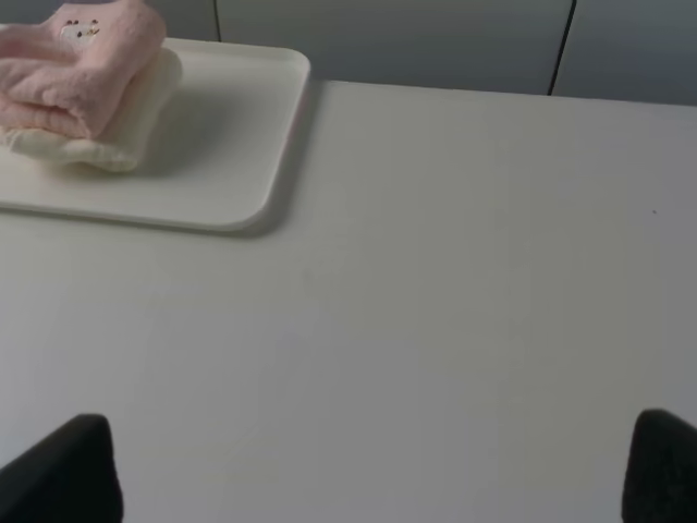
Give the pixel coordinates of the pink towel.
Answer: (76,60)
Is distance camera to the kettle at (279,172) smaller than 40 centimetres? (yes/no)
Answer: This image doesn't seem to have a kettle in it.
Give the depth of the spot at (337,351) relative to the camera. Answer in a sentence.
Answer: The spot at (337,351) sits 43.3 centimetres from the camera.
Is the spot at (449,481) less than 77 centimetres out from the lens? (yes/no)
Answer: Yes.
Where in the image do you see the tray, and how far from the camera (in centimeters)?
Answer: (219,163), 57.2 centimetres
